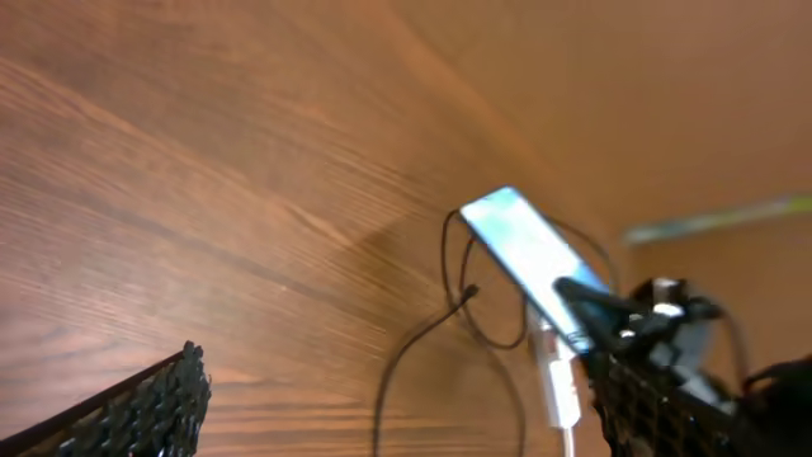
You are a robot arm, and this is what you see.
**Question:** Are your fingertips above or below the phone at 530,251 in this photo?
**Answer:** The fingertips appear below the phone at 530,251 in the photo.

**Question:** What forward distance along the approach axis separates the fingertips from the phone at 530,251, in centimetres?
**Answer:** The axial distance from the jaws to the phone at 530,251 is 26.2 cm.

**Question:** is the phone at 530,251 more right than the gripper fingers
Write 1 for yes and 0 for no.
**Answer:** 1

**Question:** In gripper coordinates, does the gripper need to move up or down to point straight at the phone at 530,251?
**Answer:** To aim directly at the phone at 530,251, the end effector must shift, in its own frame, down.

